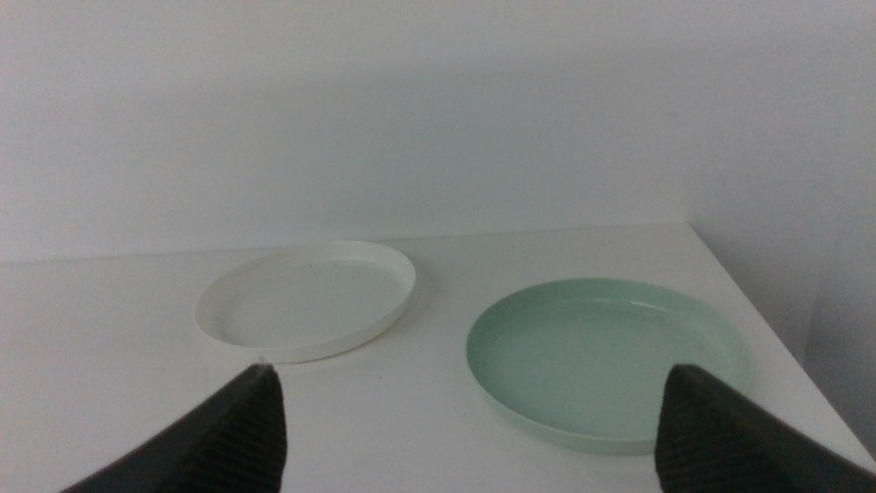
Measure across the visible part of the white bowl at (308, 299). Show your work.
Physical size ≈ 18.4 cm
Edges: (197, 323), (417, 283)
Size in the image = sqrt((417 - 197)^2 + (323 - 283)^2) = 224 px
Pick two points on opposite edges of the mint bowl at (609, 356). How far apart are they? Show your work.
Physical size ≈ 18.1 cm
Edges: (467, 352), (751, 380)
Size in the image = sqrt((751 - 467)^2 + (380 - 352)^2) = 285 px
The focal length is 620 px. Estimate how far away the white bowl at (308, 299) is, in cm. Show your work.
Depth = focal length * physical size / size in the image = 620 * 18.4 / 224 = 50.9 cm
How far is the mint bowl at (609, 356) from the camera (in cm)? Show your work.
Depth = focal length * physical size / size in the image = 620 * 18.1 / 285 = 39.4 cm
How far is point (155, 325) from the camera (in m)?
0.527
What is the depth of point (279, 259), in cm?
60.6
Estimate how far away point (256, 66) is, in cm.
58.0
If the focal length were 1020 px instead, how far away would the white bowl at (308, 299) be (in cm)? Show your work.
Depth = focal length * physical size / size in the image = 1020 * 18.4 / 224 = 83.8 cm
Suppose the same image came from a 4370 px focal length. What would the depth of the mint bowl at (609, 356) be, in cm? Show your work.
Depth = focal length * physical size / size in the image = 4370 * 18.1 / 285 = 277.5 cm
